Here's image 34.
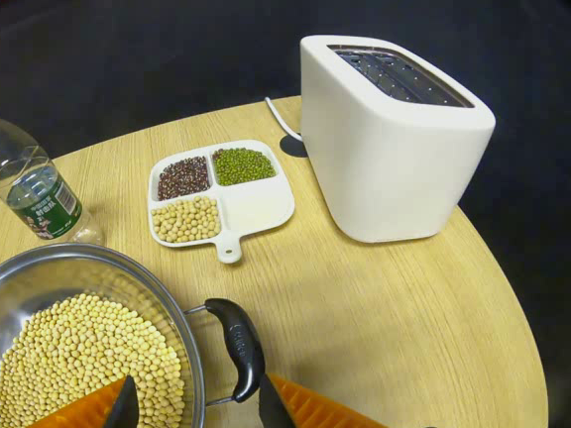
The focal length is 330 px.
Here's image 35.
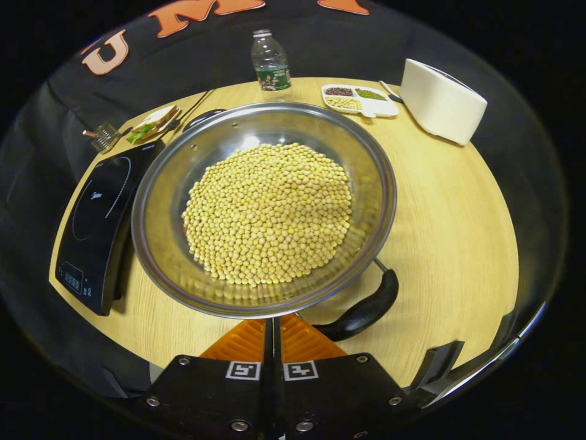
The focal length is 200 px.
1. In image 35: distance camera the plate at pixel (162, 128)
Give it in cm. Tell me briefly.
About 35.3 cm.
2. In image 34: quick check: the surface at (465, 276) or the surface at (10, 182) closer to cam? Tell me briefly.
The surface at (10, 182) is nearer.
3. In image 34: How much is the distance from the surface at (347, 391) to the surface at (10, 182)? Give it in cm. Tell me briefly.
The distance is about 34.1 cm.
